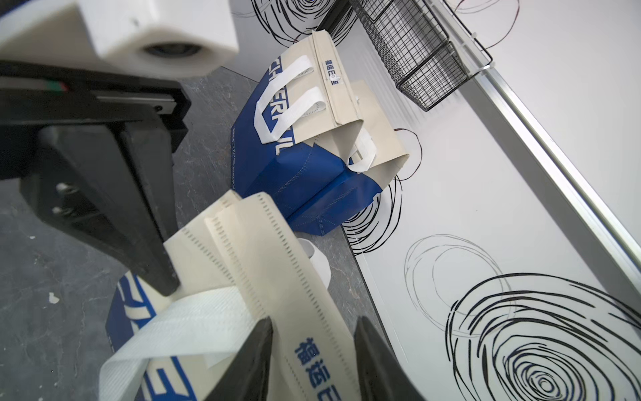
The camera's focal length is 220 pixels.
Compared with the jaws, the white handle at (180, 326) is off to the left.
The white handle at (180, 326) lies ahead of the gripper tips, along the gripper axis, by 0.6 cm.
